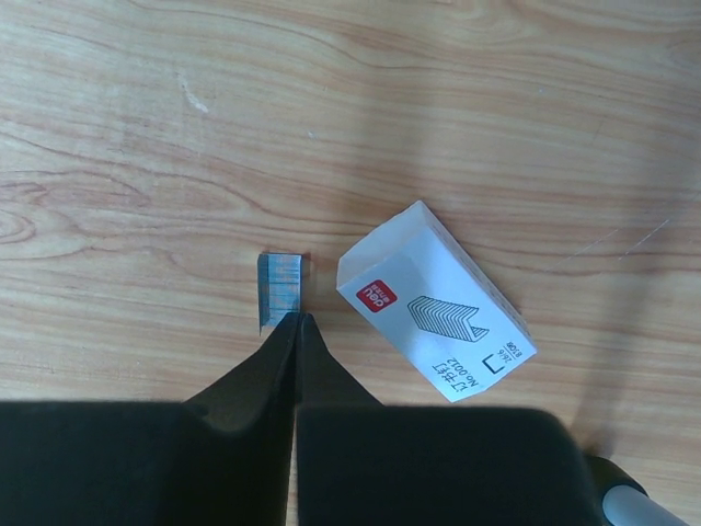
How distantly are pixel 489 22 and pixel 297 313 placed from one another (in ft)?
0.308

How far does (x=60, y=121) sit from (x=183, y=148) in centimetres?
3.3

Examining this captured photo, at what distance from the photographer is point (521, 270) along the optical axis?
14.5 cm

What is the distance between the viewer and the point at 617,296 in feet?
0.492

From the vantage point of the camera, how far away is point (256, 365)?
0.317 feet

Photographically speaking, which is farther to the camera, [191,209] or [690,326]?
[690,326]

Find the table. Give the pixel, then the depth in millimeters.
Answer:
[78,132], 122 millimeters

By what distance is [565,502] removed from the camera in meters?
0.030

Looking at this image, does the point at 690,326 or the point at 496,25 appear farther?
the point at 690,326

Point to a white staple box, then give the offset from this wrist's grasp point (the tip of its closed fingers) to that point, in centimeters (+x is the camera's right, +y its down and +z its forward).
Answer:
(433,300), offset (3.8, -0.9, -2.2)

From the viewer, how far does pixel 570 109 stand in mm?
124

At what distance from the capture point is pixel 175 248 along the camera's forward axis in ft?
0.453

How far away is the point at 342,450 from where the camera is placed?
0.031 metres

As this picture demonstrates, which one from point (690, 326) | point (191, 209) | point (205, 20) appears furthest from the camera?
point (690, 326)

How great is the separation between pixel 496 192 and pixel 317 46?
6.2 centimetres

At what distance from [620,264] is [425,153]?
0.069 meters

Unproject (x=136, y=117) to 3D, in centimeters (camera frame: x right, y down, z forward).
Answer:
(-5.7, -3.9, 12.1)

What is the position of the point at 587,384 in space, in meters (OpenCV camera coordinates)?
(0.080, 0.041, 0.165)

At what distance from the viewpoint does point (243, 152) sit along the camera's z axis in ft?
0.413
